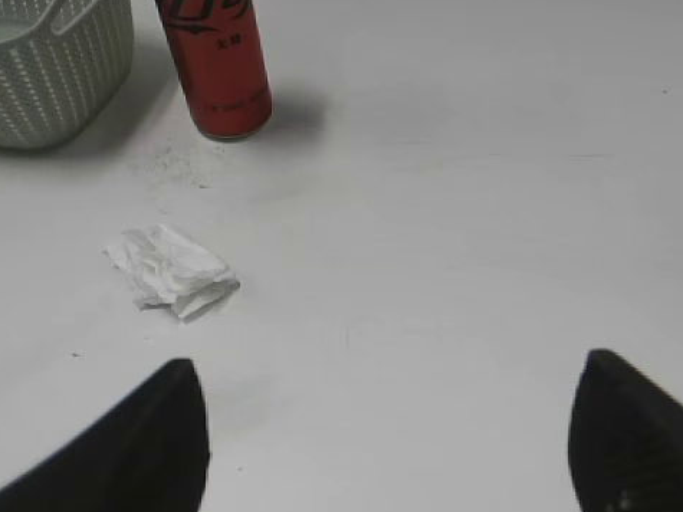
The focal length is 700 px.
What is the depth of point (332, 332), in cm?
36.4
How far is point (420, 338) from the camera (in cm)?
36.1
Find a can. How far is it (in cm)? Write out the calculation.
Position in the image: (212, 33)
Endpoints: (169, 47), (257, 30)
Apparent span = √((257 - 169)² + (47 - 30)²) = 90 px
Actual span ≈ 5.1 cm
Depth = focal length · actual span / apparent span = 700 · 5.1 / 90 = 39.7 cm
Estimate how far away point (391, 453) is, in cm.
32.3
